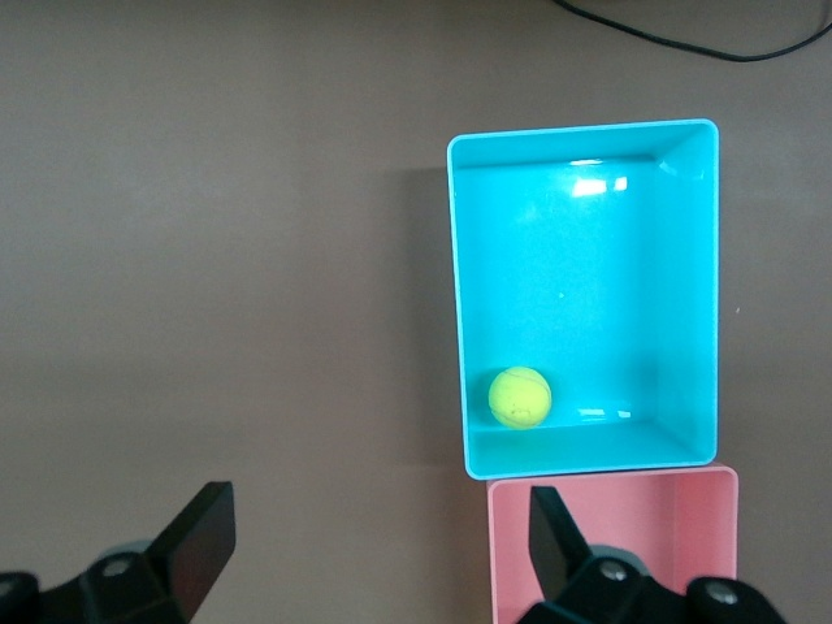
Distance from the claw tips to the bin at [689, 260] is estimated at 44.5 cm.
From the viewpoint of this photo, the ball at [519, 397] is 51.1 cm away.
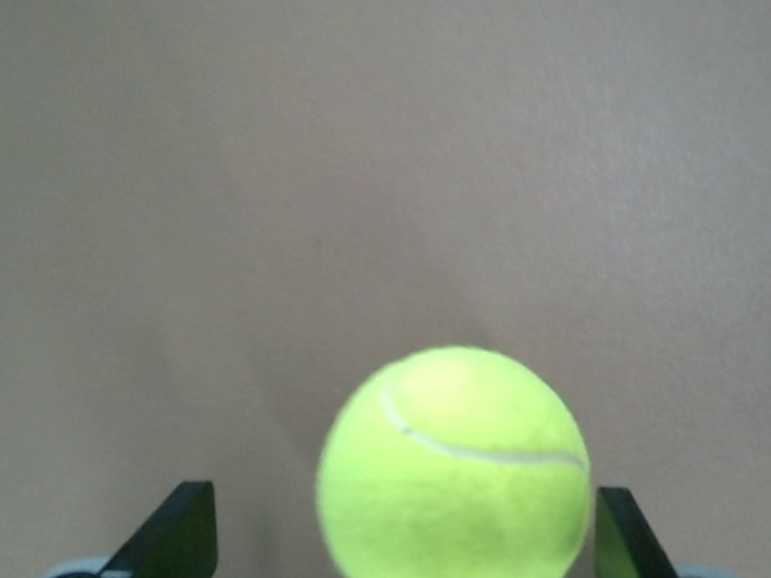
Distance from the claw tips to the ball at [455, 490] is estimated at 2.2 cm.
